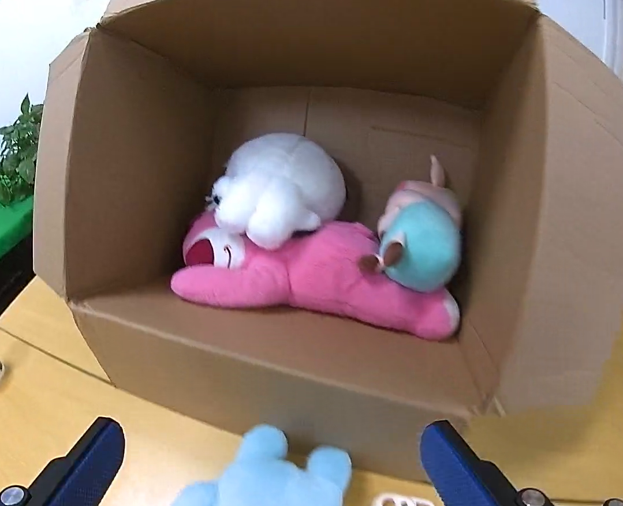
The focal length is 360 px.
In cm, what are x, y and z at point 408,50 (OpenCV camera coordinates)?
(11.7, -24.0, 35.8)

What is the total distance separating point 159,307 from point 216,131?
0.368m

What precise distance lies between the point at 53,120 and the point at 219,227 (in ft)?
0.907

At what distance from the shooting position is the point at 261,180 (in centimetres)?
42.6

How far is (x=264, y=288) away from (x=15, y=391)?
471 mm

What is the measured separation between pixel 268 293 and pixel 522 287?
0.271m

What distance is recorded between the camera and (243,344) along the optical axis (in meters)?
0.311

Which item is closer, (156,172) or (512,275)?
(512,275)

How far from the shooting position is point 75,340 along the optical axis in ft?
1.638

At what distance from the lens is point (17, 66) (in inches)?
40.59

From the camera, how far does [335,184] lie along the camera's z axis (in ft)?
1.542

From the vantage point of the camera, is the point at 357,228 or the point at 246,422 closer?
the point at 246,422

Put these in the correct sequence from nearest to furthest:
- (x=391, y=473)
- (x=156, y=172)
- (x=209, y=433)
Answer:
(x=391, y=473) → (x=209, y=433) → (x=156, y=172)

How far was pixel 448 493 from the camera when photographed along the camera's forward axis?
3.21 inches

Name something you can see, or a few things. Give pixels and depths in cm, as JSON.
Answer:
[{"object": "large open brown cardboard box", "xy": [269, 372], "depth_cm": 28.5}, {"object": "long pink plush bear", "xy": [315, 274], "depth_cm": 41.3}, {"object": "round white plush toy", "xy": [280, 190], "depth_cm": 42.1}]

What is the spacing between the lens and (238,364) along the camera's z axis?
291mm

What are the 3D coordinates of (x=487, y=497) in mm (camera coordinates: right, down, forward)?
(46, 56, 64)

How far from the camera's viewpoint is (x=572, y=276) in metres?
0.231
